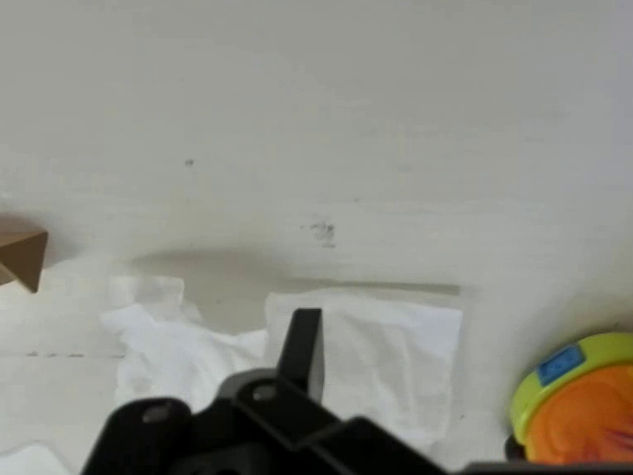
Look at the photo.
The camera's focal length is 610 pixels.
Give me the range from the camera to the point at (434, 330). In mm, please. 281 millimeters.
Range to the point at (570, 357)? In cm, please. 26.0 centimeters.
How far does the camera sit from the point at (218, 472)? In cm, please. 11.4 centimeters.
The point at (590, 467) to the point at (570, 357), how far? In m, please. 0.180 meters.
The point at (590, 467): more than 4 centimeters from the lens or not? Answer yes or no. Yes.
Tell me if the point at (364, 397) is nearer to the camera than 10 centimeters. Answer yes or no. No.
